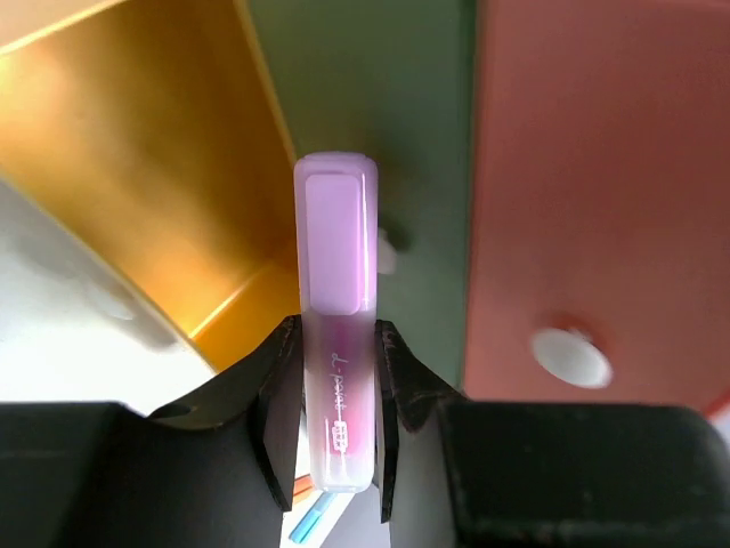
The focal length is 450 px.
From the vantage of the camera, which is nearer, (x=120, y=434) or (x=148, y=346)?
(x=120, y=434)

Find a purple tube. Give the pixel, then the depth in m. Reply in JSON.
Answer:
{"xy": [333, 287], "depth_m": 0.133}

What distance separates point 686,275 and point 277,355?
0.09m

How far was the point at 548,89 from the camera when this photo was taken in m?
0.08

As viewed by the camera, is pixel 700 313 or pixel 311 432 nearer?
pixel 700 313

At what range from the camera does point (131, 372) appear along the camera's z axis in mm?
252

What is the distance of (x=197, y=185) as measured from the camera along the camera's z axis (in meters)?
0.23

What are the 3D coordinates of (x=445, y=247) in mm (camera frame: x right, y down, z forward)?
(27, -10, 138)

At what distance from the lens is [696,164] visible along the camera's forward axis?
75mm

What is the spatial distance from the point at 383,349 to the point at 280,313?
16.4 cm

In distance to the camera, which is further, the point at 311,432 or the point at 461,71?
the point at 311,432

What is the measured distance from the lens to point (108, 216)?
201 millimetres

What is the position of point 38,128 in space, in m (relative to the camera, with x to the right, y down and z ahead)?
(-0.119, -0.056, 0.165)

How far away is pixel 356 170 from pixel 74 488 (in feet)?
0.33

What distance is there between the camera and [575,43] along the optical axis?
7.4 cm

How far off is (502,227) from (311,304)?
0.06 meters

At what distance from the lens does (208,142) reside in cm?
22.0

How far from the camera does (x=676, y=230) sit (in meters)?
0.09
